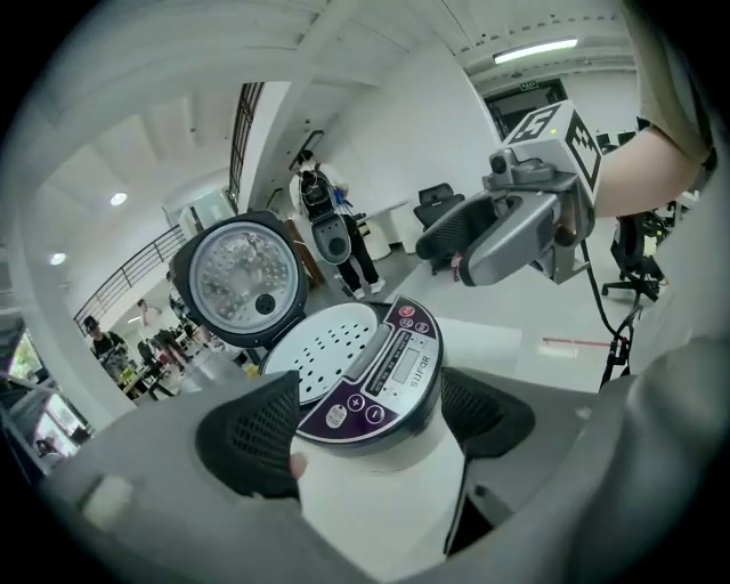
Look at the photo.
As seen in the photo, which lies farther from the camera: the point at (518, 306) or the point at (424, 264)?
point at (424, 264)
Of the point at (494, 204) and the point at (524, 302), which lies nearer to the camera?
point at (494, 204)
Any idea how far the point at (494, 204) is from the point at (395, 225)? Use m. Just the number.
2.45
What's the range from the camera to the point at (418, 201)? Use m. Just the number.
2.33
Estimate the distance from the camera to the point at (348, 165). Use m. Just the number.
2.67
